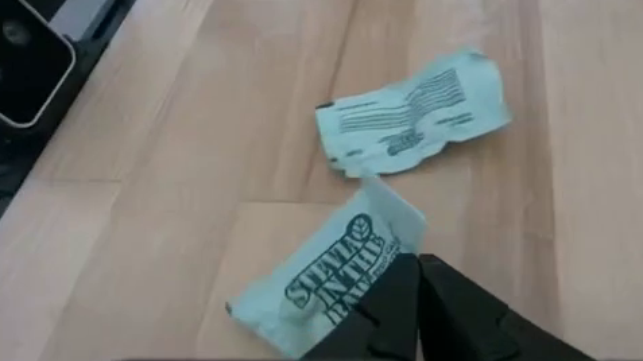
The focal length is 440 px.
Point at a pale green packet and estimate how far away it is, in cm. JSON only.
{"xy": [295, 303], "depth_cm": 11.3}
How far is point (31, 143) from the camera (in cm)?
16.5
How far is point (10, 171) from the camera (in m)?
0.16
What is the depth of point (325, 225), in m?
0.12
